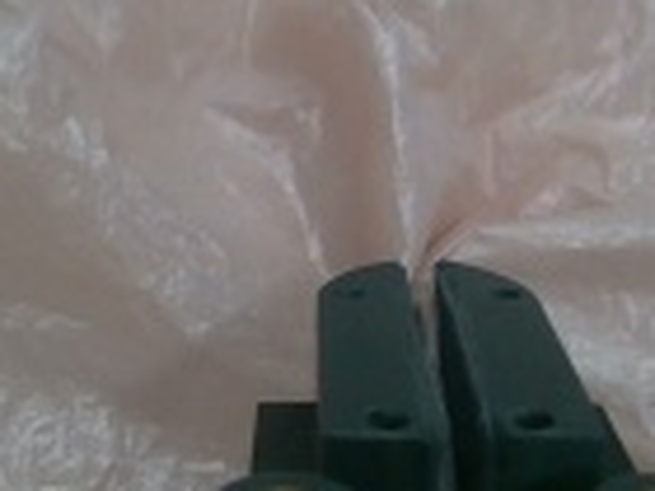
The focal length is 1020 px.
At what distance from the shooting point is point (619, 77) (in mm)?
178

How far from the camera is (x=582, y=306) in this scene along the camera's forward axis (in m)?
0.15

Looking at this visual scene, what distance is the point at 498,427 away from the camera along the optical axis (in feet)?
0.26

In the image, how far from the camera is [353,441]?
0.08m

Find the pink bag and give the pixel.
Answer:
(30, 156)

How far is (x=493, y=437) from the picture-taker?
0.260ft
